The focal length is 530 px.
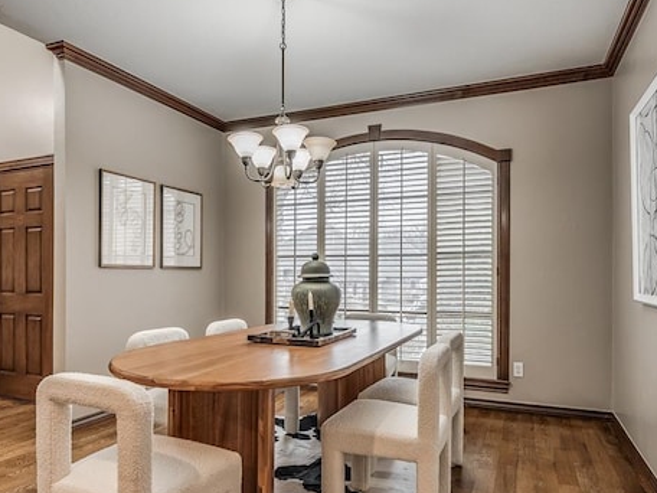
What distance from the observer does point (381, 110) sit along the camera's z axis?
15.7 ft

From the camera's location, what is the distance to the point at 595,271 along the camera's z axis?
409 cm

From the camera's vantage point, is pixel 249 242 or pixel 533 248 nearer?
pixel 533 248

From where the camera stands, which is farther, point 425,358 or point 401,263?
point 401,263

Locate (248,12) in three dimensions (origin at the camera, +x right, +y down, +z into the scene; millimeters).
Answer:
(-472, -1355, 3131)

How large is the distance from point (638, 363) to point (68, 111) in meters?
3.90

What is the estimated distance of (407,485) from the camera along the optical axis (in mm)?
2715

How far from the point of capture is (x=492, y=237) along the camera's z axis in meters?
4.39

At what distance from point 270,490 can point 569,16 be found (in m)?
3.12

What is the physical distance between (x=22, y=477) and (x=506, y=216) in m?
3.74

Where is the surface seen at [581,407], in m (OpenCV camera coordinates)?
(1.88, 1.21, 4.08)

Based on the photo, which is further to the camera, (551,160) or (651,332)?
(551,160)

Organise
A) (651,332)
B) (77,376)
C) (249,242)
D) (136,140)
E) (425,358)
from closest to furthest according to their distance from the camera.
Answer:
(77,376) → (425,358) → (651,332) → (136,140) → (249,242)

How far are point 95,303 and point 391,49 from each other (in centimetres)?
272

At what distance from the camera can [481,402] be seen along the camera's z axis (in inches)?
171

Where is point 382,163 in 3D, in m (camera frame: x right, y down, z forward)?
(0.46, -0.72, 4.75)

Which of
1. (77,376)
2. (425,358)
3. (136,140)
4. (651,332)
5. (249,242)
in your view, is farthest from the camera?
(249,242)

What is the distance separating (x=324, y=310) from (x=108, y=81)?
99.7 inches

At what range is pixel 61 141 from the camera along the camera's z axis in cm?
348

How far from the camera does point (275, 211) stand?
16.7 feet

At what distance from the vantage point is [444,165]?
4549 millimetres

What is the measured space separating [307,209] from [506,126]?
71.3 inches

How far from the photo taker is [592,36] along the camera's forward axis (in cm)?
361
